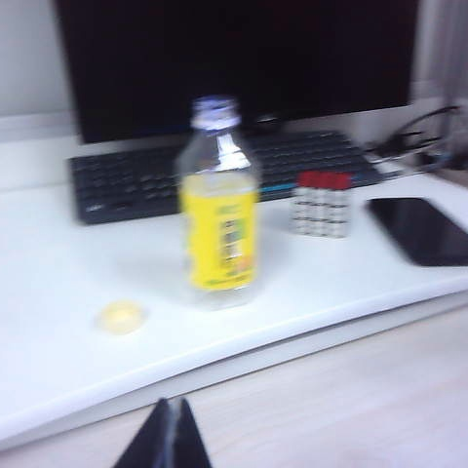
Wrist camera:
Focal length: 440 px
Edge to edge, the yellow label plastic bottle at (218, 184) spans 6.0 cm.
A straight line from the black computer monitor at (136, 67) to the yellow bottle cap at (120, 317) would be 35.9 cm long.
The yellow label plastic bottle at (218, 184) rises 16.7 cm from the table.
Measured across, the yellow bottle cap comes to 3.3 cm.
